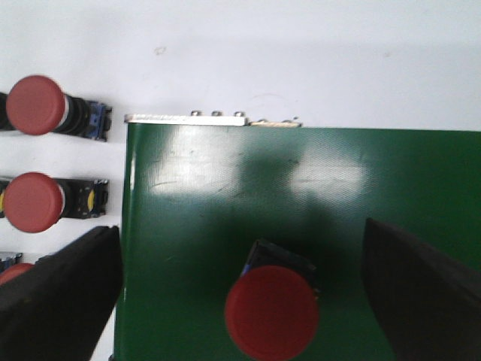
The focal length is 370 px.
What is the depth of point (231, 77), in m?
0.298
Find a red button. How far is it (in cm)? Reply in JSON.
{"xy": [271, 304], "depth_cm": 14.5}
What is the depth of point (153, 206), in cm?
22.9
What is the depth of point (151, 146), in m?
0.230
